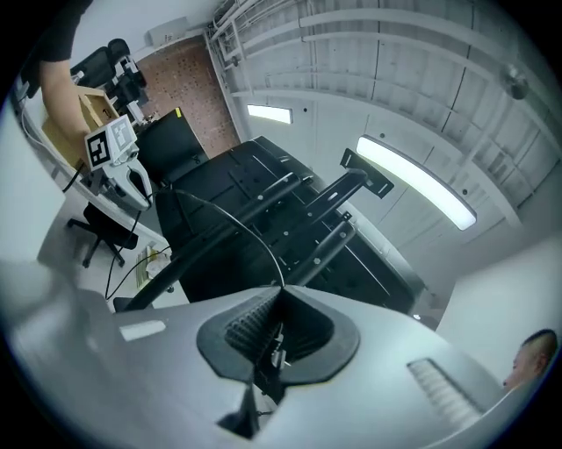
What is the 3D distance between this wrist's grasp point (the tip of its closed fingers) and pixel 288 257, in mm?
238

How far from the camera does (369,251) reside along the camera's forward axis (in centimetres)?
42.7

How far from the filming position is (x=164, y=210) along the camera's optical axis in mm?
442

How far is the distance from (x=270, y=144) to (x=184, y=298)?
1.96m

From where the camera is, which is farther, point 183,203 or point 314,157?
point 314,157

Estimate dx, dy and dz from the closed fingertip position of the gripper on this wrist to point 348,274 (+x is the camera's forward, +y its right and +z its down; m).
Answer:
(0.206, 0.175, 0.084)

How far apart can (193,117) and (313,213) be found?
353.4 cm

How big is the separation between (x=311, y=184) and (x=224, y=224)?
1.152 ft

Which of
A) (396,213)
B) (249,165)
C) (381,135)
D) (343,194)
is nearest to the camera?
(343,194)

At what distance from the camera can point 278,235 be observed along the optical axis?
1.147ft

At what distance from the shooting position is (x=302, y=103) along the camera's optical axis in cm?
146.6

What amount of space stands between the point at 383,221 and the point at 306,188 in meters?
1.82

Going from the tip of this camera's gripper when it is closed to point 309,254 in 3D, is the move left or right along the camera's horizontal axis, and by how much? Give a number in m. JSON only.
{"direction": "right", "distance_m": 0.067}

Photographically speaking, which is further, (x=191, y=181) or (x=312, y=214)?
(x=191, y=181)

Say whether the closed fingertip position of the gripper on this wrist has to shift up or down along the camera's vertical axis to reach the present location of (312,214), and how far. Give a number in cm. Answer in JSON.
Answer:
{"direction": "up", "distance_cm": 7.7}

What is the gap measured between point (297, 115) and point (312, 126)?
324 mm

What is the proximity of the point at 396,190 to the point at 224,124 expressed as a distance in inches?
146.37

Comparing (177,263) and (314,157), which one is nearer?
(177,263)

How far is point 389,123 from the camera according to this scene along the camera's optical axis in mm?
872

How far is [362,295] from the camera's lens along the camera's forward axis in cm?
28.7

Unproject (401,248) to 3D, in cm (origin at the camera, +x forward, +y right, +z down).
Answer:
(163.2, 182.5, 40.4)

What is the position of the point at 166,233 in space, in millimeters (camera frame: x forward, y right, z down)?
(401, -441, 42)

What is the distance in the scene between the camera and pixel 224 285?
334 mm

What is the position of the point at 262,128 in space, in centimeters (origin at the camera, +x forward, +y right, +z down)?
(255.2, -48.1, -209.0)

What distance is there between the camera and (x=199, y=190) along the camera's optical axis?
1.698ft

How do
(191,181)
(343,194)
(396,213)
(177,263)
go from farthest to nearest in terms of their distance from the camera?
(396,213) > (191,181) > (343,194) > (177,263)

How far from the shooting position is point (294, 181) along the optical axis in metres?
0.38
